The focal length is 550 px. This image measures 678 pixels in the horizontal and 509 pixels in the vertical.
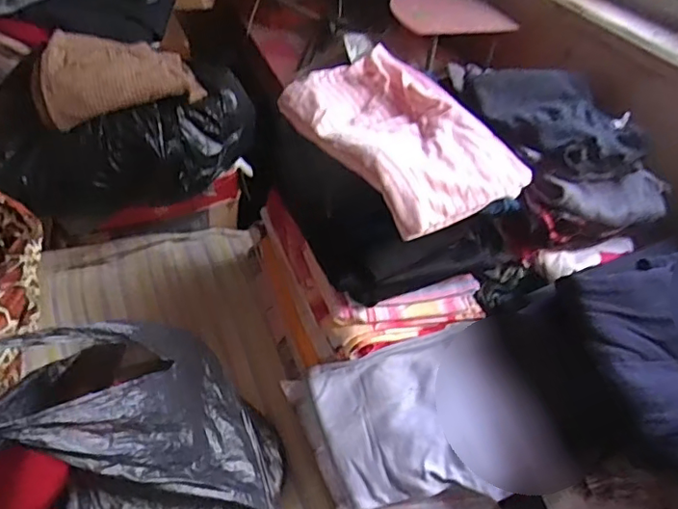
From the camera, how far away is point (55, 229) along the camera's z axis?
1066 millimetres

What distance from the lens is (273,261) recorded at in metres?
1.027

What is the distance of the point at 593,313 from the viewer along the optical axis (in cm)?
75.9

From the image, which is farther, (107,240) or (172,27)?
(172,27)

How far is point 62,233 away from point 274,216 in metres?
0.426

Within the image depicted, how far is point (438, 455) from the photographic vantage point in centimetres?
76.1

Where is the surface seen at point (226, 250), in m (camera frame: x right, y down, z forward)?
(-0.242, -0.009, 1.188)

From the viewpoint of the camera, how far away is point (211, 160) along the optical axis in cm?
109.6

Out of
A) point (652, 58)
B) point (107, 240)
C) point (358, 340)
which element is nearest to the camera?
point (358, 340)

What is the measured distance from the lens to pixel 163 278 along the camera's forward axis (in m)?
1.106

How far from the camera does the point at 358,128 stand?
2.639 feet

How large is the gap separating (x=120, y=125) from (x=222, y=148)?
0.199 meters

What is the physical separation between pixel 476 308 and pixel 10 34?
108.5cm

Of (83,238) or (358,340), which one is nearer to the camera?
(358,340)

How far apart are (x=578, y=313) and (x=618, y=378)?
96mm

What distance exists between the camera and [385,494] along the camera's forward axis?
0.745 metres

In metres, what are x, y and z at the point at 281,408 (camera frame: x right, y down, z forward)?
(-0.098, 0.262, 0.941)

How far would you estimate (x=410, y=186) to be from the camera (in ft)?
2.290

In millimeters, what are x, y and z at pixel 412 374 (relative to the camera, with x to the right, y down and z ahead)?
(112, 183, 839)

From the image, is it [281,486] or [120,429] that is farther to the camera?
[281,486]

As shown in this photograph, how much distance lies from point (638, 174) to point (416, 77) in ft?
1.329

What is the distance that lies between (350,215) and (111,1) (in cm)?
79.6

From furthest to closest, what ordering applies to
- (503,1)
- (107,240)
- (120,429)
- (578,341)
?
(503,1), (107,240), (578,341), (120,429)
